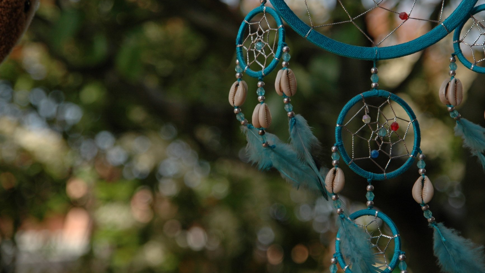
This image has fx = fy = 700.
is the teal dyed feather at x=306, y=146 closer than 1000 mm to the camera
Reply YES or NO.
YES

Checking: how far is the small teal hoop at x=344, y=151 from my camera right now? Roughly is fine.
498 mm

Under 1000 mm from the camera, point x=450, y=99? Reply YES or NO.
YES

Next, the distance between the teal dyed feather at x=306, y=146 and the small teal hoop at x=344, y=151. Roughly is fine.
28 mm

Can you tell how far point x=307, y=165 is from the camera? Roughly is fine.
511 mm

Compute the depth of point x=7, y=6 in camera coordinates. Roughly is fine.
514 mm

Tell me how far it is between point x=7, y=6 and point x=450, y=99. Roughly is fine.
326 mm

